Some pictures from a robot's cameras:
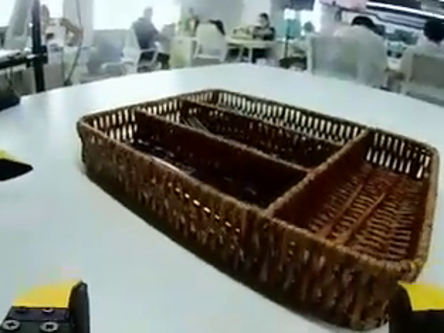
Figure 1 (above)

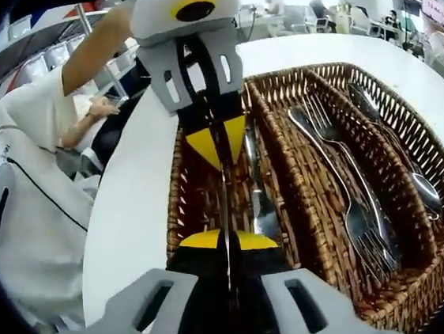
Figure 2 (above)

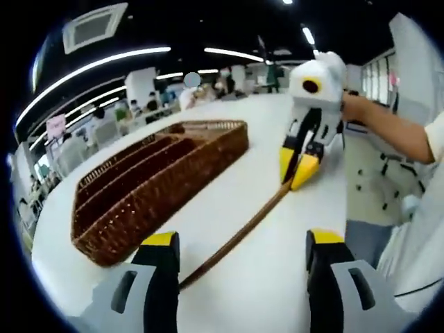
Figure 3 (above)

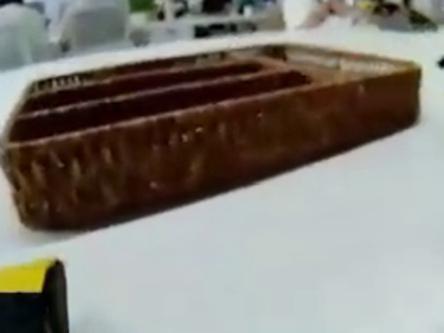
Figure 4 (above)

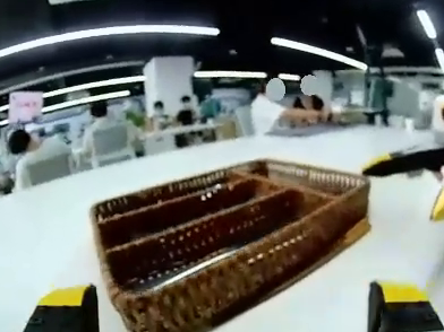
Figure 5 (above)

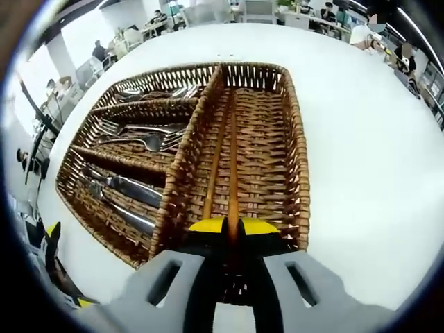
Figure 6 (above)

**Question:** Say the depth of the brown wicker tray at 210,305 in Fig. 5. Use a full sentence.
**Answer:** The camera sees the brown wicker tray at 210,305 in Fig. 5 at a depth of 0.162 m.

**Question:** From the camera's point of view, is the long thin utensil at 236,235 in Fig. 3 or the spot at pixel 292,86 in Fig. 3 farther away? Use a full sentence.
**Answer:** Of the two, the spot at pixel 292,86 in Fig. 3 and the long thin utensil at 236,235 in Fig. 3, the farther is the spot at pixel 292,86 in Fig. 3.

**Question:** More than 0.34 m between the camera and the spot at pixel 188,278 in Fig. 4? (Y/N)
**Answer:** N.

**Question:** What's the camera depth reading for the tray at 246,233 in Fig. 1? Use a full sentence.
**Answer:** The tray at 246,233 in Fig. 1 sits 0.180 m from the camera.

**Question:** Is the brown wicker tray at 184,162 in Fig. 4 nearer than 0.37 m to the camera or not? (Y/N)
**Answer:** Y.

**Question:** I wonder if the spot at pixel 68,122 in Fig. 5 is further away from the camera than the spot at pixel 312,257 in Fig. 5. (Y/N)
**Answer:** Y.

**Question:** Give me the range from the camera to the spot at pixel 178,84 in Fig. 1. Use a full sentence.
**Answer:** The spot at pixel 178,84 in Fig. 1 is at a depth of 0.766 m.

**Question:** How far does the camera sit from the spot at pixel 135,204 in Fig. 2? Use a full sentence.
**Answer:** Seen from the camera, the spot at pixel 135,204 in Fig. 2 lies at a depth of 0.187 m.

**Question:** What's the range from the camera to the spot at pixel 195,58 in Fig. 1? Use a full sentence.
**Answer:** The spot at pixel 195,58 in Fig. 1 has a depth from the camera of 3.689 m.

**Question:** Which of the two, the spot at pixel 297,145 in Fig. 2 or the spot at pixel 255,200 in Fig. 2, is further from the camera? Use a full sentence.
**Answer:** Between the spot at pixel 297,145 in Fig. 2 and the spot at pixel 255,200 in Fig. 2, the one lying at greater depth is the spot at pixel 297,145 in Fig. 2.

